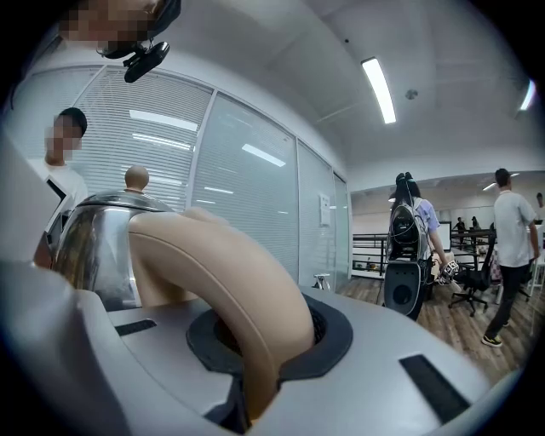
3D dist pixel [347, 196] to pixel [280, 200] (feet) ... 7
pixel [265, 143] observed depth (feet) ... 4
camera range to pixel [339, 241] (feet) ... 7
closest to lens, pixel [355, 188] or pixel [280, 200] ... pixel [280, 200]
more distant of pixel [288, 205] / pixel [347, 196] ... pixel [347, 196]
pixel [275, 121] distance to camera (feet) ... 4
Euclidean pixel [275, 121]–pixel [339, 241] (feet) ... 7
